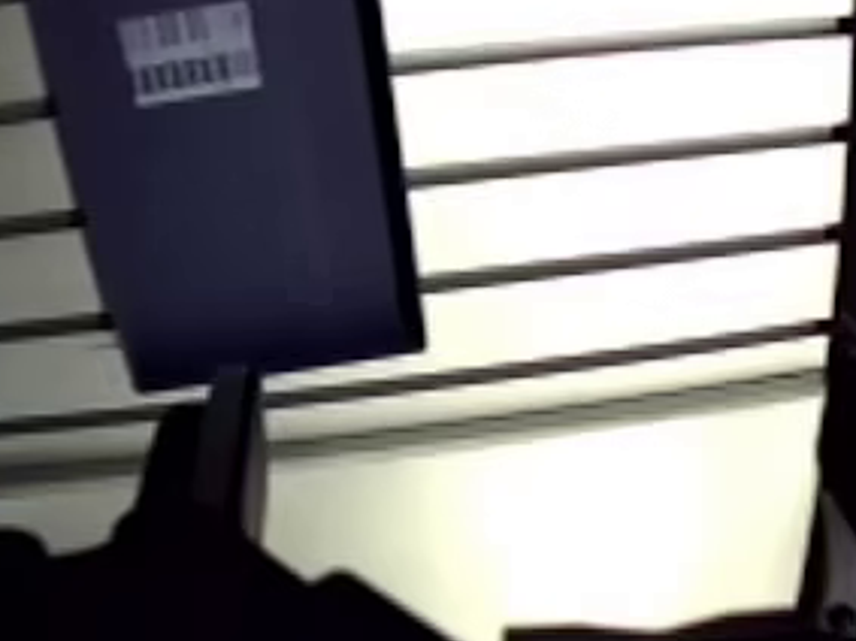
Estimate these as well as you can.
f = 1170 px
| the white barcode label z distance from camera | 44.6 cm |
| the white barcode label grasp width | 4.8 cm |
